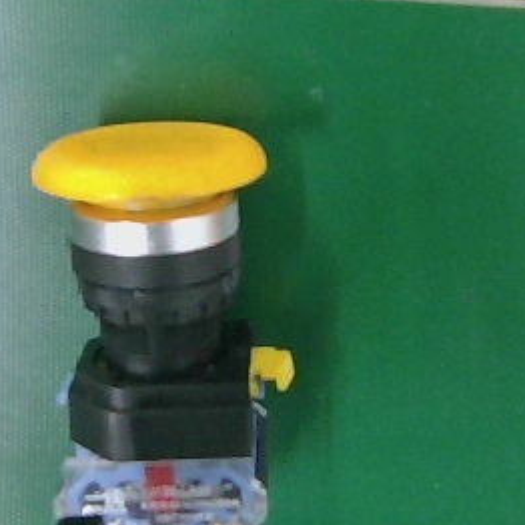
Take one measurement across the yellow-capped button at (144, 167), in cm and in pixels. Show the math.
Physical size: about 4.0 cm
Edges: (33, 167), (265, 167)
Size in pixels = 265 - 33 = 232 px
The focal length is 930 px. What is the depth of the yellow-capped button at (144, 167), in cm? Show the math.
Depth = focal length * physical size / size in pixels = 930 * 4.0 / 232 = 16.0 cm
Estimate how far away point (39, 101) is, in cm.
17.4
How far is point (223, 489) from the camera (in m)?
0.161
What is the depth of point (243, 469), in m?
0.159
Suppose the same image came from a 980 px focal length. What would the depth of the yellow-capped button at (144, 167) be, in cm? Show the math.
Depth = focal length * physical size / size in pixels = 980 * 4.0 / 232 = 16.9 cm
